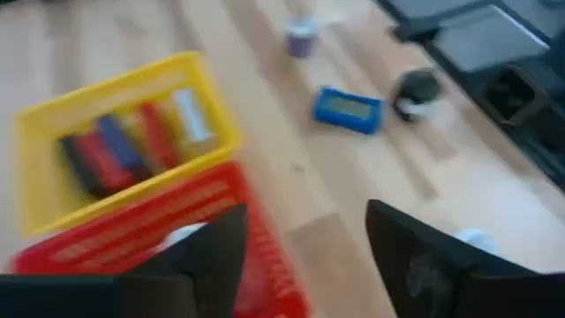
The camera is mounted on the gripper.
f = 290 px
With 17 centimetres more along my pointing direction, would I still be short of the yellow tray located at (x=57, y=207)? Nope
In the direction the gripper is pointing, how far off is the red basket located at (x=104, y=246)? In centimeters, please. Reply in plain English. 7.1 centimetres forward.
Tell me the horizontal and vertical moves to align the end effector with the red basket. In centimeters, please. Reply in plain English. 13.8 centimetres left and 7.0 centimetres down, then it's aligned.
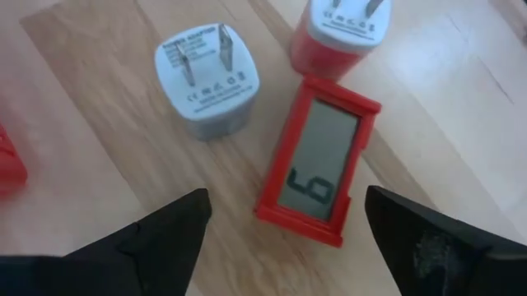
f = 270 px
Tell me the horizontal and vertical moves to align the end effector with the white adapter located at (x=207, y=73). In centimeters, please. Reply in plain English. 2.8 centimetres left and 5.0 centimetres up, then it's aligned.
